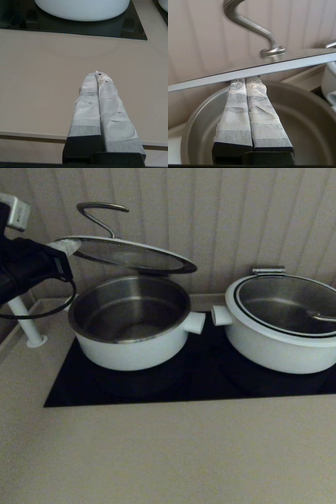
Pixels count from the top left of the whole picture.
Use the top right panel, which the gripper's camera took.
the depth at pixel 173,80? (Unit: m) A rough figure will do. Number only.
0.41
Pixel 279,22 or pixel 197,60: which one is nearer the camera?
pixel 197,60
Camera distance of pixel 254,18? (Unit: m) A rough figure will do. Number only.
0.44
